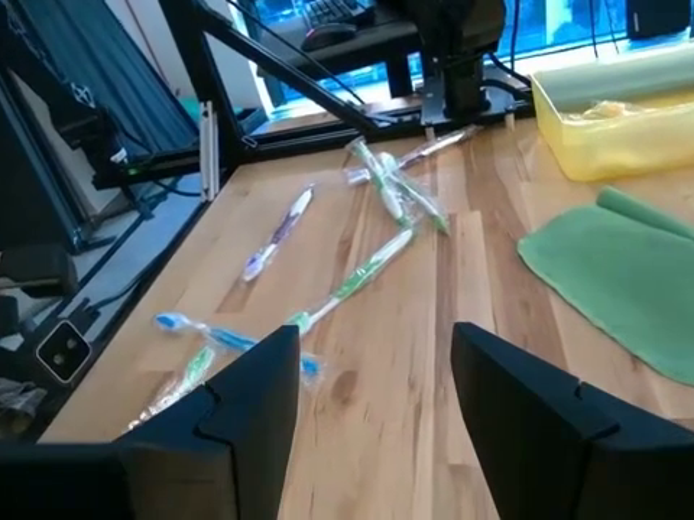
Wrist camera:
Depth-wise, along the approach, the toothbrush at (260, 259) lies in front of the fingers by 14.5 inches.
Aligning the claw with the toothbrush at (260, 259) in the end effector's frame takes 3.7 inches left and 4.7 inches down.
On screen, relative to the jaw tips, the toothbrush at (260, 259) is higher.
